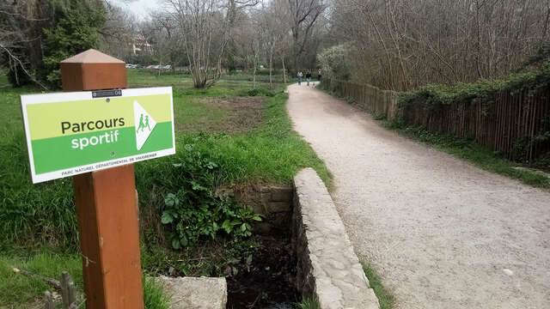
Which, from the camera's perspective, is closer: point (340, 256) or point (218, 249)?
point (340, 256)

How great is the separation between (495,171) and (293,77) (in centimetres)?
4681

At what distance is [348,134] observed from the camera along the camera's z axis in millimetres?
11703

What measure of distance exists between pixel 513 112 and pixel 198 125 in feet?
29.3

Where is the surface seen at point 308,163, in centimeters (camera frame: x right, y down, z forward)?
(60, 16, 705)

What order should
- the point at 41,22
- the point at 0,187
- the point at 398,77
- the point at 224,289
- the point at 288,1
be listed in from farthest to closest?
the point at 288,1, the point at 41,22, the point at 398,77, the point at 0,187, the point at 224,289

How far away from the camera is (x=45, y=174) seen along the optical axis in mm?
1676

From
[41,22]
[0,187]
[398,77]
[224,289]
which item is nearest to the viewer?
[224,289]

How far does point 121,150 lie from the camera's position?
6.37ft

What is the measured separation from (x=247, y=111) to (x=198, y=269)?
13.8m

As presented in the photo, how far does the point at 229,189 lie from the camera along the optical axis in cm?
562

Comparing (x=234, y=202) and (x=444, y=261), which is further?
(x=234, y=202)

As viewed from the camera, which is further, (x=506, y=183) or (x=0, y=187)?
(x=506, y=183)

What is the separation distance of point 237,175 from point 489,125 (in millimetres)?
6043

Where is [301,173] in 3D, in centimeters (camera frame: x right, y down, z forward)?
(41, 30, 623)

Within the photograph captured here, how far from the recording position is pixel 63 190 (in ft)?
17.0

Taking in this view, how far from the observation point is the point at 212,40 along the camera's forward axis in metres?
37.5

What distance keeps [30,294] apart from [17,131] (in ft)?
16.0

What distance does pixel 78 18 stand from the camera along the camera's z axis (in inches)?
939

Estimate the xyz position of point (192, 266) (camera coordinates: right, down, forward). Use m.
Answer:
(-1.04, 1.41, 4.98)

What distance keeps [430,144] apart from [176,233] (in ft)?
24.5

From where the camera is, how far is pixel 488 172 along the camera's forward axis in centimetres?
748

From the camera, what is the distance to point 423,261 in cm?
411
